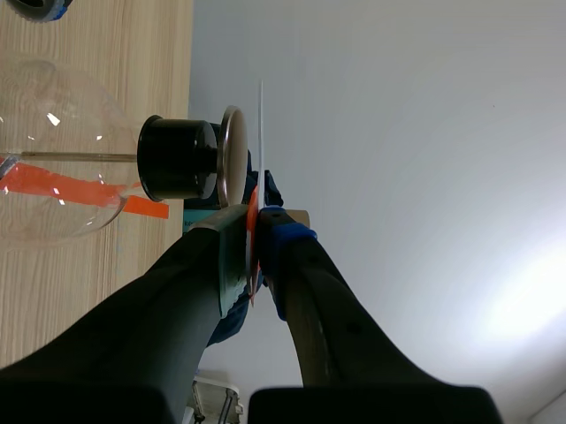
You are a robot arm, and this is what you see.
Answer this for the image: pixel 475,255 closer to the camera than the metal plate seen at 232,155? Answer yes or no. no
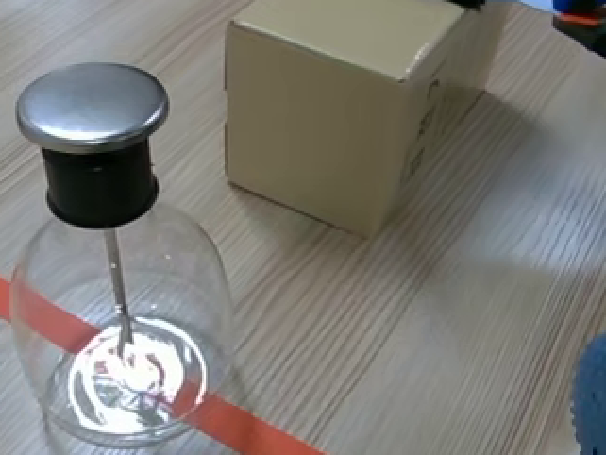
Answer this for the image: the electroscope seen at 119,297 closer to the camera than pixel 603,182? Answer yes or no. yes
